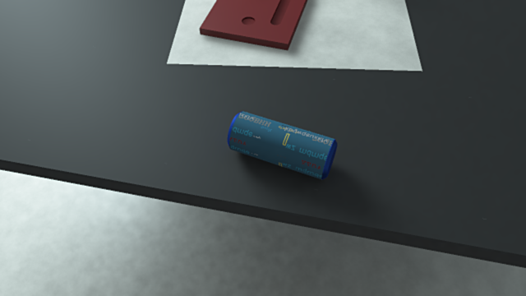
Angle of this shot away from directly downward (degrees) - 36°
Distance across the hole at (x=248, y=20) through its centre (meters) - 0.023 m
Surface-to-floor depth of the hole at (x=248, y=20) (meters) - 0.004 m
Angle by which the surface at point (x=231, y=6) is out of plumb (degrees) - 90°
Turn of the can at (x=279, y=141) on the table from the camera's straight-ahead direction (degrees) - 66°
